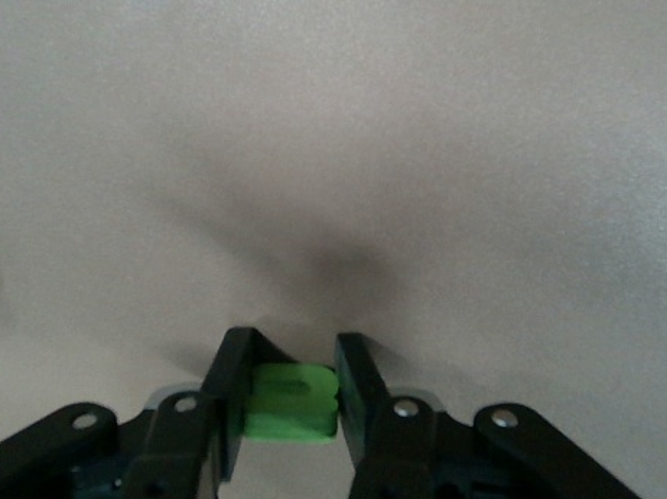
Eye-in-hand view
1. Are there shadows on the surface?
Yes, there are.
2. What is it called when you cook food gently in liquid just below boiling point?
Simmering
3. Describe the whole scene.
Two black gripper fingers with metal fasteners reach in from the bottom of the view, with a green piece held between them. Behind them is a plain, pale grey-beige surface with soft, blurry shadows. Nothing else is resting on the visible part of the surface.
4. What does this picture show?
A black robotic gripper is holding a small bright green object over a plain greyish surface.
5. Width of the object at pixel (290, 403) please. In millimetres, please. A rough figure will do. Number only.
23
